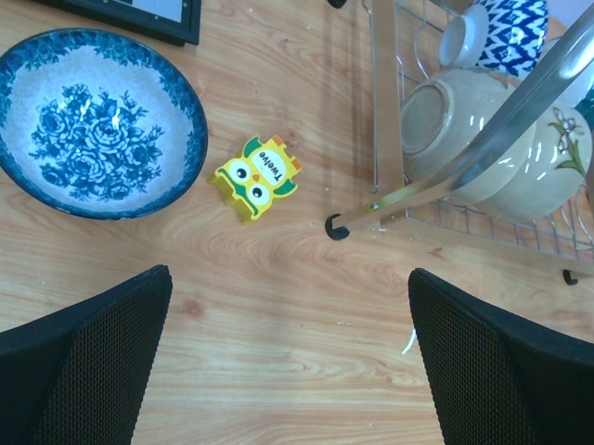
**So how far away from us is point 41,292 in this picture?**
237 mm.

**Estimate, in the real 3D scene, the distance from point 565,231 to point 41,292.**
Best guess: 623 mm.

**what depth is point 195,170 at**
247 mm.

